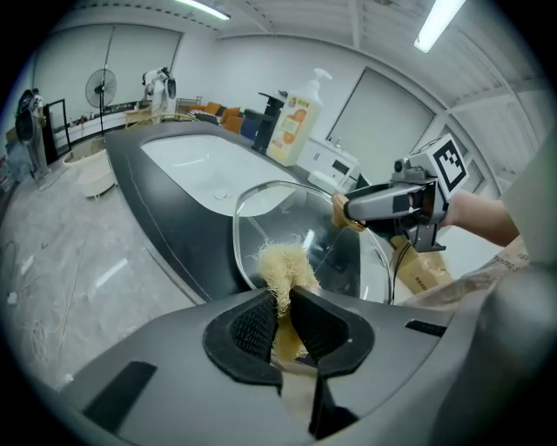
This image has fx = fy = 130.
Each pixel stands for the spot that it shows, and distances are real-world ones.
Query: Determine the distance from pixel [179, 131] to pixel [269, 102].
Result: 34.1 centimetres
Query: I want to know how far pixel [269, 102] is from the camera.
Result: 33.7 centimetres
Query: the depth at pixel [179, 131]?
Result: 35.5 centimetres
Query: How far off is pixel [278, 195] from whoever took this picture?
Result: 26.1 centimetres
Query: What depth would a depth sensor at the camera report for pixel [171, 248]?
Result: 11.7 centimetres
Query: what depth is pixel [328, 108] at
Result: 210.5 centimetres
